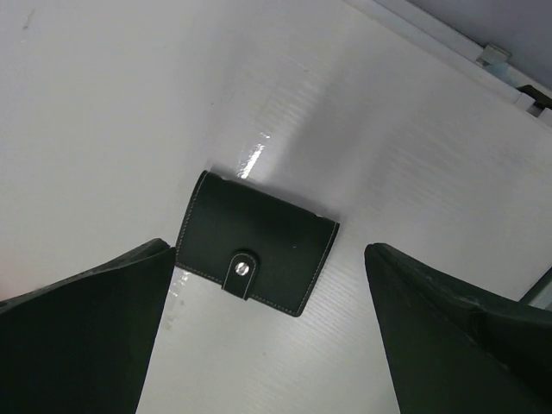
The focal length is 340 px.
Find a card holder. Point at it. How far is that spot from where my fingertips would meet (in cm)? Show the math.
Where the fingertips would meet: at (272, 248), depth ≈ 14.9 cm
Card holder: at (261, 246), depth ≈ 24.3 cm
Ahead = object depth − fingertip depth = 24.3 − 14.9 = 9.4 cm
Right of the fingertips ≈ -1.0 cm
Down from the fingertips ≈ 1.0 cm
Total distance = √(ahead² + right² + down²) = √(9.4² + (-1.0)² + 1.0²) = 9.5 cm
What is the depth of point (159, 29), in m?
0.252
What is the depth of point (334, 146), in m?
0.251
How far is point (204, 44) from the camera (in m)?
0.249
